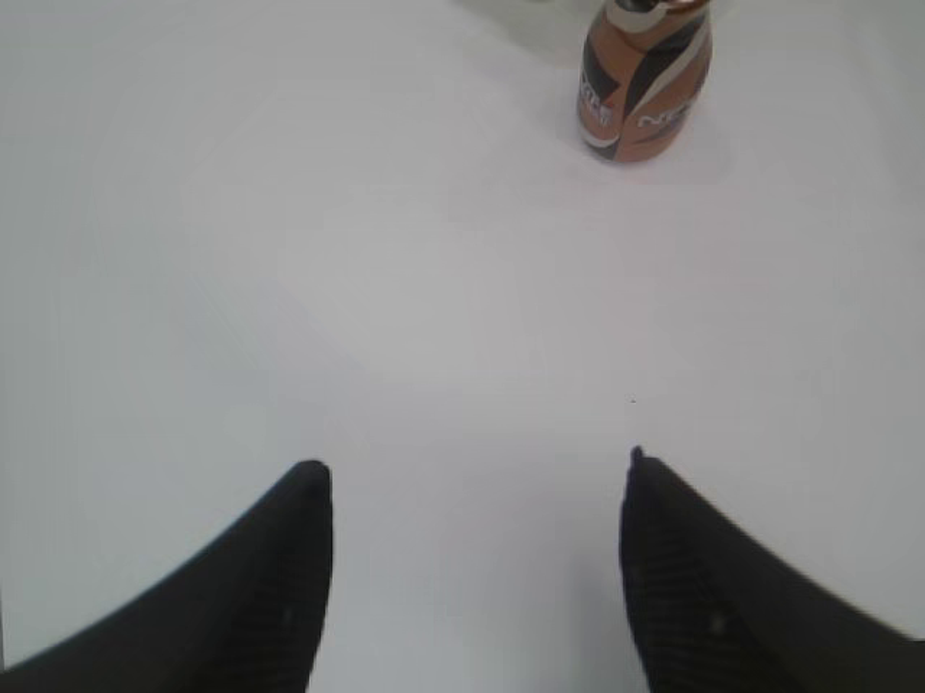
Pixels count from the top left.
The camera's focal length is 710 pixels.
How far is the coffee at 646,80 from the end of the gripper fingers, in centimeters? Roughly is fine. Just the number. 24
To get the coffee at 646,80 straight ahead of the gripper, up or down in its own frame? up
